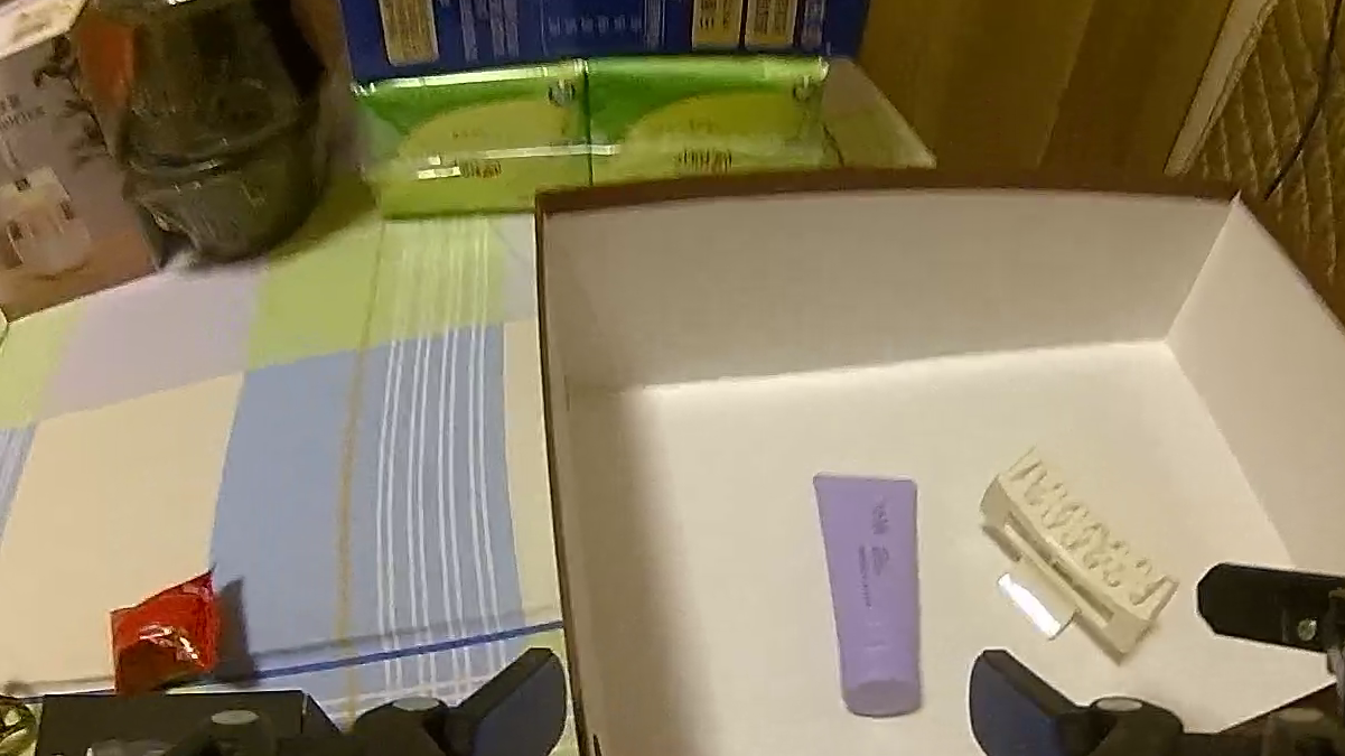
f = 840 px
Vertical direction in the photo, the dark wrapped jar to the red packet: down.
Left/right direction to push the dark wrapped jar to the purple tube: right.
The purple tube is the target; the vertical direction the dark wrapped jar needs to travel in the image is down.
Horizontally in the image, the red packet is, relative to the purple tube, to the left.
